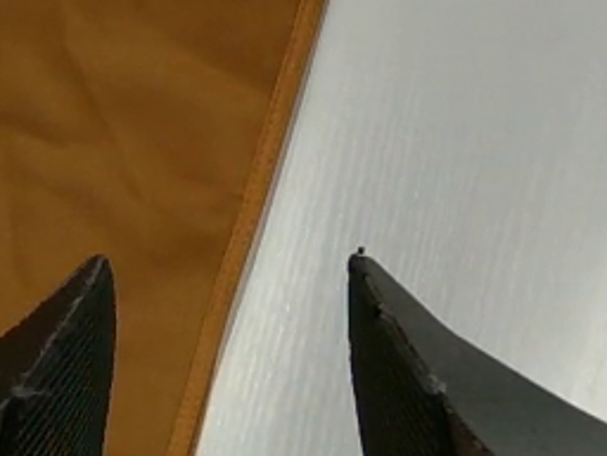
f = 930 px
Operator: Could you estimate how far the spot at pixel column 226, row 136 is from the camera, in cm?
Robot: 32.8
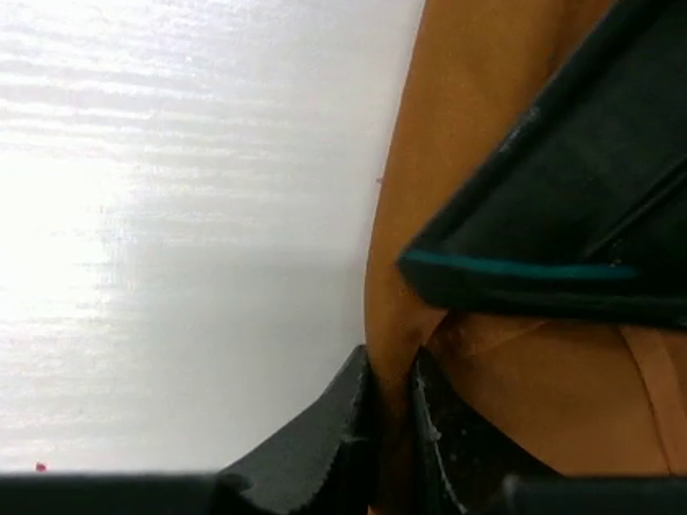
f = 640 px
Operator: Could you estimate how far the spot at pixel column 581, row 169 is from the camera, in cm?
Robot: 9.7
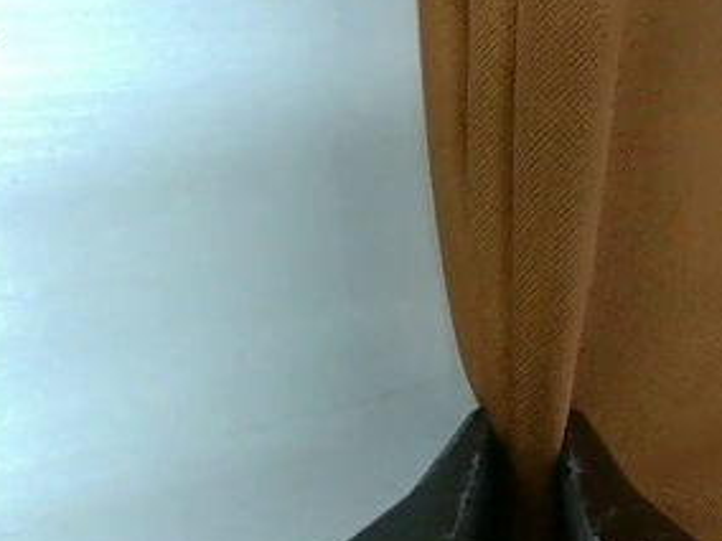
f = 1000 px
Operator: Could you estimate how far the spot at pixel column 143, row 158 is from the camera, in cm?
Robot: 12.6
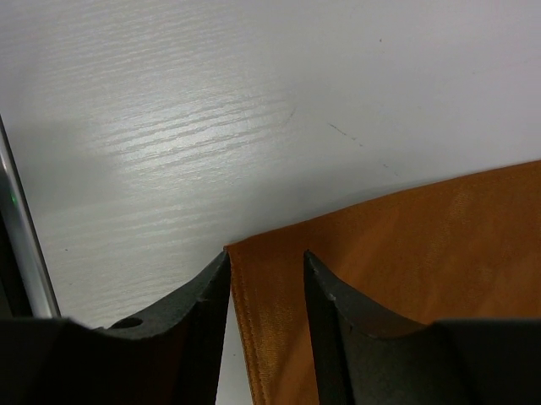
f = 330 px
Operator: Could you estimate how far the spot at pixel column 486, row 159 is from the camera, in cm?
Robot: 17.2
